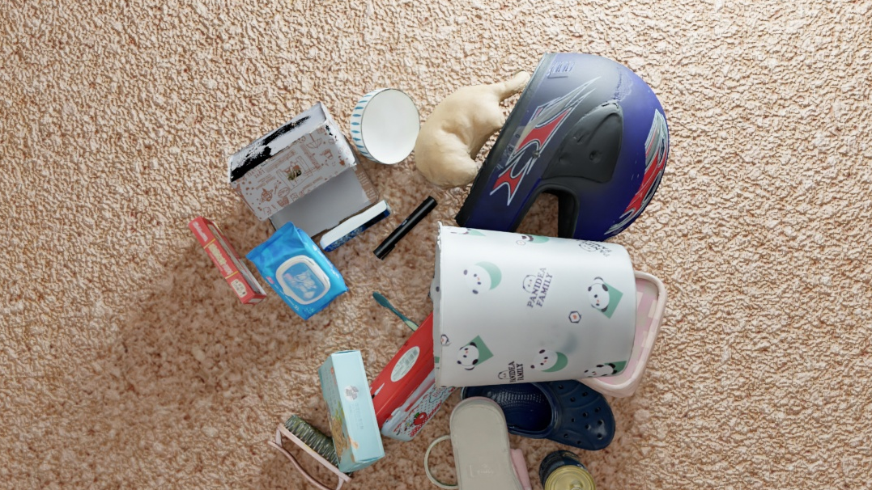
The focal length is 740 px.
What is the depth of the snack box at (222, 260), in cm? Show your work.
Opposite edges: (196, 217), (256, 302)
Real span across the view: about 16.6 cm
Span in pixels = sqrt((256 - 196)^2 + (302 - 217)^2) = 104 px
Distance = focal length * real span / span in pixels = 740 * 16.6 / 104 = 118.1 cm
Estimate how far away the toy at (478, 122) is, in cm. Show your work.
Opposite edges: (519, 72), (455, 187)
Real span across the view: about 20.5 cm
Span in pixels = sqrt((519 - 455)^2 + (187 - 72)^2) = 132 px
Distance = focal length * real span / span in pixels = 740 * 20.5 / 132 = 114.9 cm
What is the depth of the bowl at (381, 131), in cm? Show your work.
Opposite edges: (385, 88), (385, 164)
Real span across the view: about 12.1 cm
Span in pixels = 164 - 88 = 76 px
Distance = focal length * real span / span in pixels = 740 * 12.1 / 76 = 117.8 cm
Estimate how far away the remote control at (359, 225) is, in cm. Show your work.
Opposite edges: (320, 247), (388, 205)
Real span across the view: about 12.7 cm
Span in pixels = sqrt((388 - 320)^2 + (247 - 205)^2) = 80 px
Distance = focal length * real span / span in pixels = 740 * 12.7 / 80 = 117.5 cm
